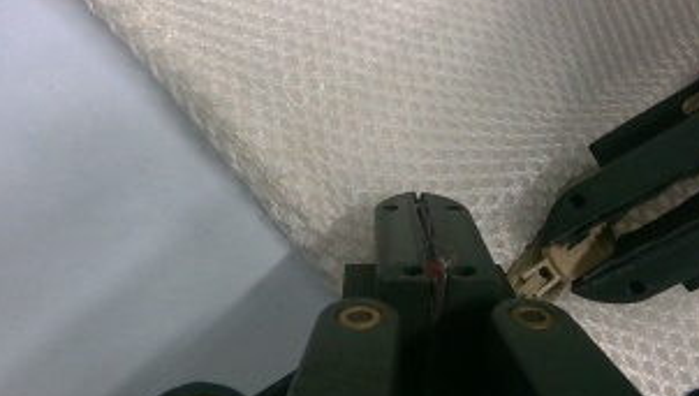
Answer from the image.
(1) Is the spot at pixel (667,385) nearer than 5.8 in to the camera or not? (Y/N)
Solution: Y
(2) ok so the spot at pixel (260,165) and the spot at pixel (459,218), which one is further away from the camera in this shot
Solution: The spot at pixel (260,165)
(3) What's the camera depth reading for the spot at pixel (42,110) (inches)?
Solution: Roughly 4.3 in
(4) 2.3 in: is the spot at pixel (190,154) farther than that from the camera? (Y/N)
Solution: Y
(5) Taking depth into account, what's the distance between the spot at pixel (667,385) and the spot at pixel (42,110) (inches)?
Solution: Roughly 5.7 in
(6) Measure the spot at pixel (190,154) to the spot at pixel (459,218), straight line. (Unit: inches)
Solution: Roughly 2.4 in
